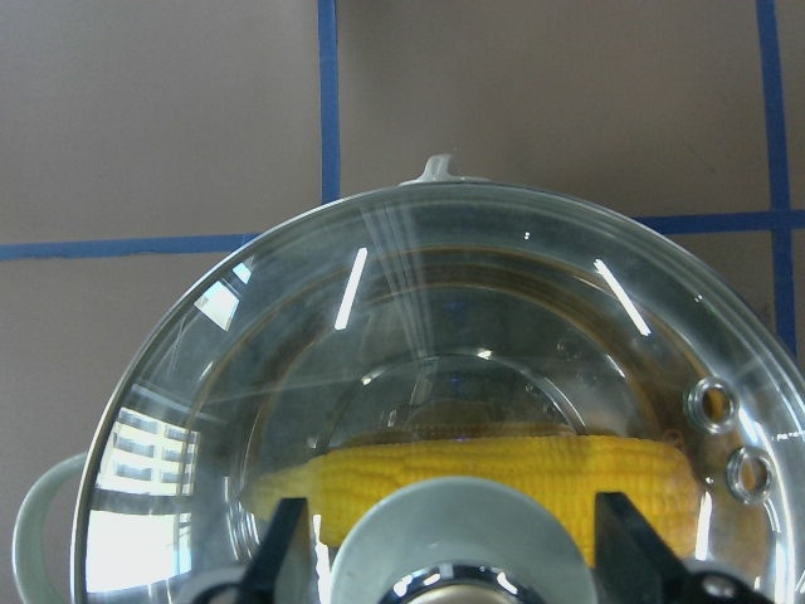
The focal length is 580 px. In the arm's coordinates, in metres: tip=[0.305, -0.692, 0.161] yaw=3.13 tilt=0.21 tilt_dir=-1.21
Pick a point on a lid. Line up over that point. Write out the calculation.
Lid: pixel (400, 321)
Going straight down, the gripper lands at: (449, 516)
Gap right in the image ≈ -0.020 m
Gap up in the image ≈ 0.060 m
Image right, in the arm's axes = (cos(yaw), sin(yaw)) = (cos(3.13), sin(3.13)) = (-1.000, 0.012)
Image up, in the arm's axes = (-sin(yaw), cos(yaw)) = (-0.012, -1.000)
Move = gap right * image right + gap up * image up = -0.020 * (-1.000, 0.012) + 0.060 * (-0.012, -1.000) = (0.019, -0.060) m
New position = tip + move = (0.305, -0.692) + (0.019, -0.060) = (0.324, -0.752) m
Length of the move = sqrt(0.019^2 + (-0.060)^2) = 0.063 m
Lined up before moving (within 0.02 m)? 0.063 >= 0.02, so no
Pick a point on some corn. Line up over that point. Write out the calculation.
Corn: pixel (560, 471)
Going straight down, the gripper lands at: (449, 516)
Gap right in the image ≈ 0.041 m
Gap up in the image ≈ 0.001 m
Image right, in the arm's axes = (cos(yaw), sin(yaw)) = (cos(3.13), sin(3.13)) = (-1.000, 0.012)
Image up, in the arm's axes = (-sin(yaw), cos(yaw)) = (-0.012, -1.000)
Move = gap right * image right + gap up * image up = 0.041 * (-1.000, 0.012) + 0.001 * (-0.012, -1.000) = (-0.041, -0.001) m
New position = tip + move = (0.305, -0.692) + (-0.041, -0.001) = (0.264, -0.693) m
Length of the move = sqrt((-0.041)^2 + (-0.001)^2) = 0.041 m
Lined up before moving (within 0.02 m)? 0.041 >= 0.02, so no
